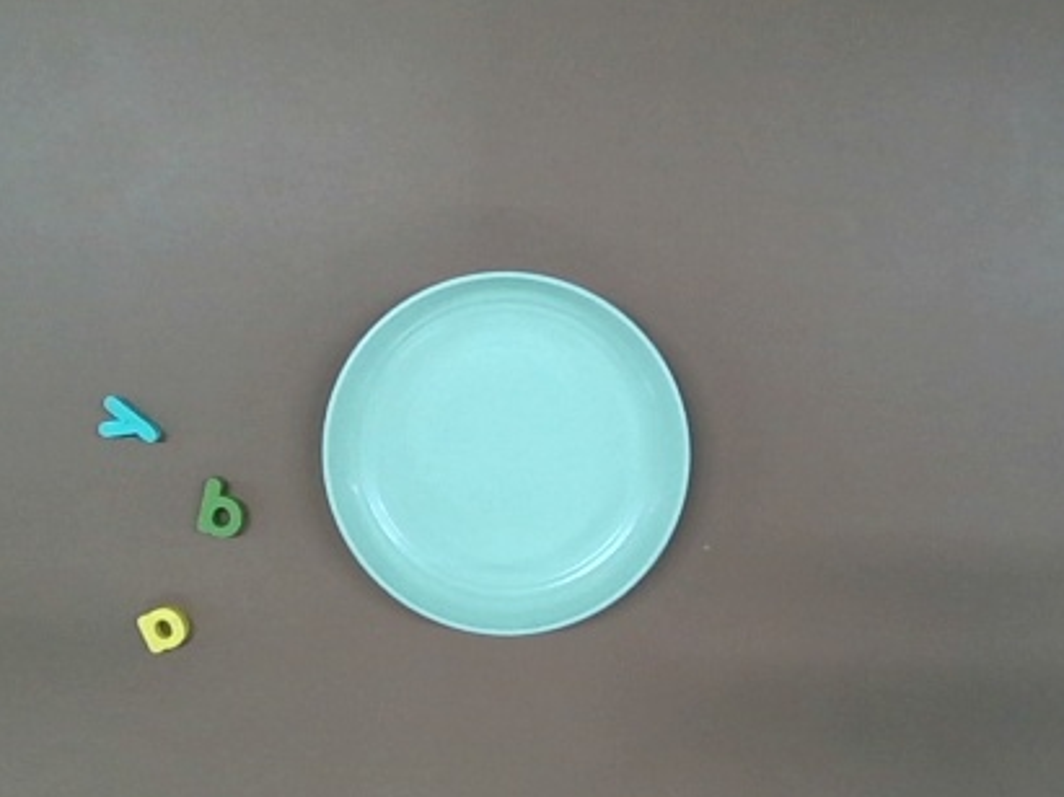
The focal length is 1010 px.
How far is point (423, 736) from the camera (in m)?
0.598
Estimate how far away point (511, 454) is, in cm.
56.4
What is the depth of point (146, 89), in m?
0.538
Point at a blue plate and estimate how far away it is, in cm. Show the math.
Location: (508, 423)
Edges: (324, 452), (689, 452)
Size in the image = 689 - 324 = 365 px
Physical size ≈ 19.8 cm
Depth = focal length · physical size / size in the image = 1010 · 19.8 / 365 = 54.8 cm
